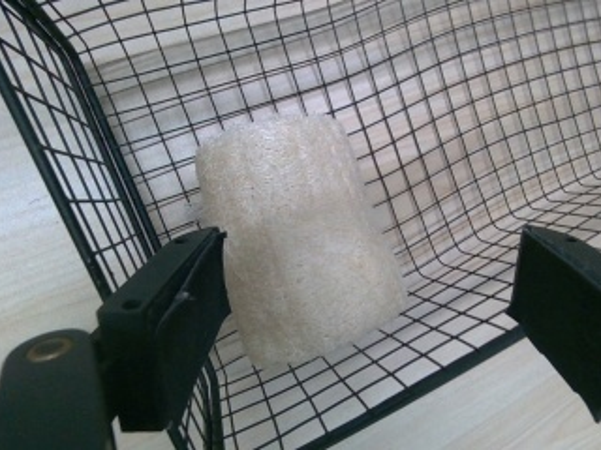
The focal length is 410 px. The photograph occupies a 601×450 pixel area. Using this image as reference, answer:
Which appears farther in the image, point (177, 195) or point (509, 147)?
point (509, 147)

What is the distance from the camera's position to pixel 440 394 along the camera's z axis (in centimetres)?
21.4

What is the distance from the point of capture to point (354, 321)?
0.423ft

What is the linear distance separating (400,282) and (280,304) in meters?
0.042

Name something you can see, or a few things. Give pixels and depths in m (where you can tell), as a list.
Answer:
- loofah sponge (295, 240): 0.130 m
- wire basket (534, 141)

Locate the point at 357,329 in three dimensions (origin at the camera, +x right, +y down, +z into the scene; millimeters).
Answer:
(19, 34, 130)

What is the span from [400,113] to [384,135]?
0.051 ft

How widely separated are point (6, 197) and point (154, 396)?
13.7 cm

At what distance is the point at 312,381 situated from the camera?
0.644 ft

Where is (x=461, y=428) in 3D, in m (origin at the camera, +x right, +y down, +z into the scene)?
(0.089, 0.113, 0.218)

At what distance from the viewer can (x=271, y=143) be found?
131mm

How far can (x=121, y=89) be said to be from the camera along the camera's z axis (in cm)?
17.3

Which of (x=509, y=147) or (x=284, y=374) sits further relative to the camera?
(x=509, y=147)

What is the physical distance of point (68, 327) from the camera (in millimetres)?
171

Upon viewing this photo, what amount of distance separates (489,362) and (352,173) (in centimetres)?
15.2

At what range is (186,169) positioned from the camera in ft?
0.592

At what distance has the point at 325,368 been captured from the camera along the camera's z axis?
0.198 m

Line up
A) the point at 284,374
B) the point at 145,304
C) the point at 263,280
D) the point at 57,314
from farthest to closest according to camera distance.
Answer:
the point at 284,374
the point at 57,314
the point at 263,280
the point at 145,304
